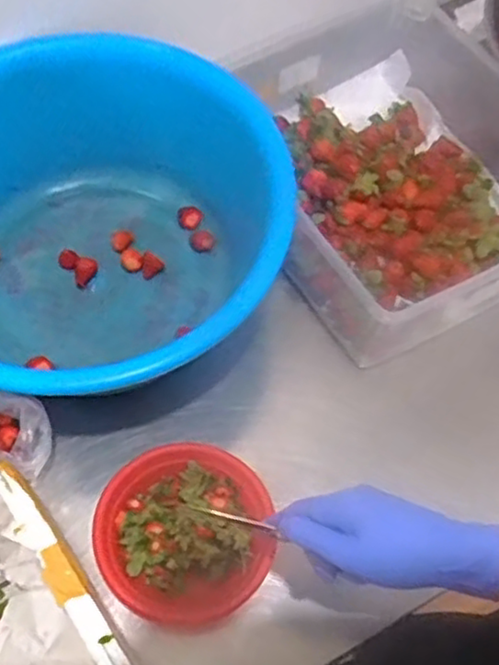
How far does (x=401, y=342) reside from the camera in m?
0.719

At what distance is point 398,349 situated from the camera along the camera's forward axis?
71.9 cm

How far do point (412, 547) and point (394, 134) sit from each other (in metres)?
0.528

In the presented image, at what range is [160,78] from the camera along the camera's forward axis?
0.693 meters

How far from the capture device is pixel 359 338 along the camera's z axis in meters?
0.717

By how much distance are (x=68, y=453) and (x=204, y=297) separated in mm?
219

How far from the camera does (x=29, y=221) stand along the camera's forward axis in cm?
75.2

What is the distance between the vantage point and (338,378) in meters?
0.707

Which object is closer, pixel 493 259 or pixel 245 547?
pixel 245 547

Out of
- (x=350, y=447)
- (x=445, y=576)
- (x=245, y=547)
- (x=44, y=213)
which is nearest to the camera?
(x=445, y=576)

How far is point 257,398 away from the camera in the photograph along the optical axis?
70.6 centimetres

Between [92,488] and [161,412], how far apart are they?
0.344 ft

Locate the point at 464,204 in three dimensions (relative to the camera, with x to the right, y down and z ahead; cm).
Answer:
(22.8, -13.3, 76.5)

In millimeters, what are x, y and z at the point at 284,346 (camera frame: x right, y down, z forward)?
(36, 17, 725)

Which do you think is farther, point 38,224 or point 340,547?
point 38,224

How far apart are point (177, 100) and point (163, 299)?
0.198 m

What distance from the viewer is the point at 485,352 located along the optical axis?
0.781 metres

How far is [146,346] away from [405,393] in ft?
0.909

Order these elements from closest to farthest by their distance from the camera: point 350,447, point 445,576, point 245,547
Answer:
point 445,576 < point 245,547 < point 350,447

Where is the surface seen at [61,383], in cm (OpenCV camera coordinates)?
(-15.6, 4.3, 54.4)

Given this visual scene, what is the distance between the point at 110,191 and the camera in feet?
2.497

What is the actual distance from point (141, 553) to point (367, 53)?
61.7cm

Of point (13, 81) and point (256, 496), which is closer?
point (256, 496)
